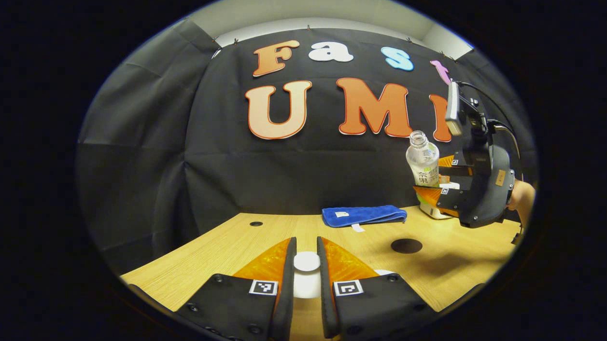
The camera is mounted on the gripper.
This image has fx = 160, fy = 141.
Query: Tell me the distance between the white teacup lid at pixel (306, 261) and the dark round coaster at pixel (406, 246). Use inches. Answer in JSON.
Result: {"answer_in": 15.3}
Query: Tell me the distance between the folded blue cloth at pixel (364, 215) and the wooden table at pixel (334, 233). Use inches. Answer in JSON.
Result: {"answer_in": 6.1}
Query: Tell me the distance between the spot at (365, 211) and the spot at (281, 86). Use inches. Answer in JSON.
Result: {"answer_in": 28.5}
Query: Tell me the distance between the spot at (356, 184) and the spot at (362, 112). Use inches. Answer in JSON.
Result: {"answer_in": 14.0}
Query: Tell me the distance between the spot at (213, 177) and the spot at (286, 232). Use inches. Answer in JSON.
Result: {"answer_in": 17.2}
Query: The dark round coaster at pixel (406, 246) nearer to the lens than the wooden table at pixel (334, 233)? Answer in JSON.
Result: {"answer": true}
